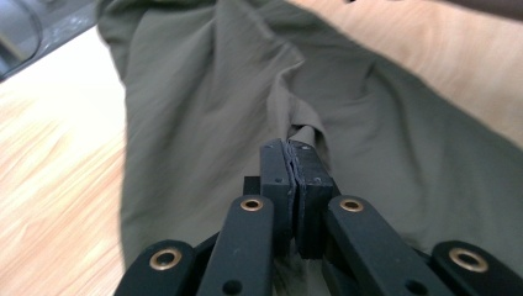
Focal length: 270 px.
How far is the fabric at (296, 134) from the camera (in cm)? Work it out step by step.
True span ≈ 36.2 cm
Edges: (127, 130), (502, 139)
Span in the image = √((502 - 127)² + (139 - 130)²) = 375 px
Depth = focal length · true span / span in the image = 270 · 36.2 / 375 = 26.1 cm
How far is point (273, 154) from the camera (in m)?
0.106
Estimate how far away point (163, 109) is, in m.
0.259
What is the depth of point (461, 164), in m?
0.243
